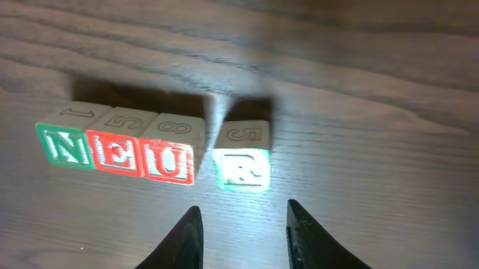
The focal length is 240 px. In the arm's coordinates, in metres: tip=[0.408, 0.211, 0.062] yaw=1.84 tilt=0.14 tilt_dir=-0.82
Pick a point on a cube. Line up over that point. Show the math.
Cube: pixel (62, 127)
Spot straight below the gripper: (246, 166)
Error right in the picture: about -0.102 m
Error up in the picture: about 0.016 m
Picture right, in the arm's axes = (cos(yaw), sin(yaw)) = (cos(1.84), sin(1.84)) = (-0.266, 0.964)
Picture up, in the arm's axes = (-sin(yaw), cos(yaw)) = (-0.964, -0.266)
Move = error right * picture right + error up * picture up = -0.102 * (-0.266, 0.964) + 0.016 * (-0.964, -0.266) = (0.012, -0.103) m
New position = tip + move = (0.408, 0.211) + (0.012, -0.103) = (0.420, 0.108) m
Distance to move = sqrt(0.012^2 + (-0.103)^2) = 0.104 m
Lined up to begin with (within 0.02 m)? 0.104 >= 0.02, so no
